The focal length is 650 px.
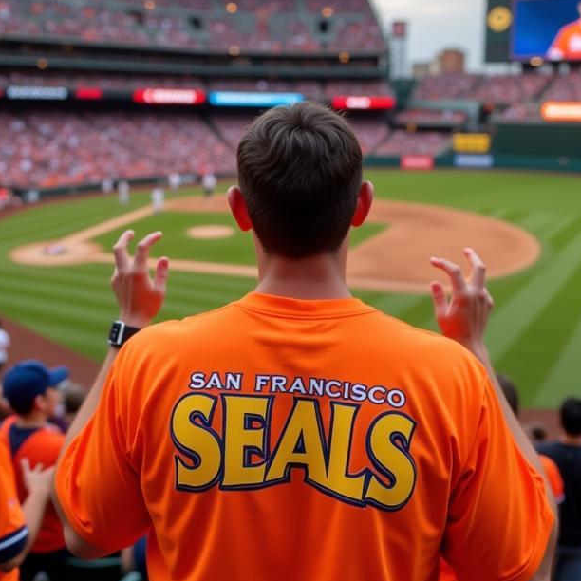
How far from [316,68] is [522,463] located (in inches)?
2529

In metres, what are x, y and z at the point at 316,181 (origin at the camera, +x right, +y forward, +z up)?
(0.07, 1.65, 0.28)

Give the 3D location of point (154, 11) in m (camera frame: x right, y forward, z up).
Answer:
(-12.33, 57.68, 25.24)

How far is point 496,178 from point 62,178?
1145 inches

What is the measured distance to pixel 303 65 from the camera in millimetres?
62623

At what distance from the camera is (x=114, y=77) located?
52.9m

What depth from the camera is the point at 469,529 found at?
5.34ft

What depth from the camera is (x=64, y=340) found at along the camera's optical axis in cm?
1630

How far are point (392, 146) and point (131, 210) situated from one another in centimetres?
3025

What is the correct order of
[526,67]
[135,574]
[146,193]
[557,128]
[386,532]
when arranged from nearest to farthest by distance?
1. [386,532]
2. [135,574]
3. [146,193]
4. [557,128]
5. [526,67]

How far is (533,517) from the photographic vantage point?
1.68 m

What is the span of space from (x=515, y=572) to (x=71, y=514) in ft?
3.89

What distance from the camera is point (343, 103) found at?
5825 cm

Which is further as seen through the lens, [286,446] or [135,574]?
[135,574]

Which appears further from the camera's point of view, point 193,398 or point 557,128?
point 557,128

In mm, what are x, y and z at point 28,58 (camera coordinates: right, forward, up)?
(-19329, 47019, 17118)

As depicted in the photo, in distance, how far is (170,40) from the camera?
5603 centimetres

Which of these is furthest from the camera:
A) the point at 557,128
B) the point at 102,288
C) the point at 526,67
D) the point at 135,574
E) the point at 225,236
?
the point at 526,67

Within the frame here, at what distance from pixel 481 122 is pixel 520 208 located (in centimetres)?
2964

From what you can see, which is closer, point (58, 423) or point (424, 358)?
point (424, 358)

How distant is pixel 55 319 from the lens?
17.7 m

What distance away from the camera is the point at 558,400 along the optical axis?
12.9 metres

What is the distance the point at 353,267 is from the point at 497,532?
65.1ft
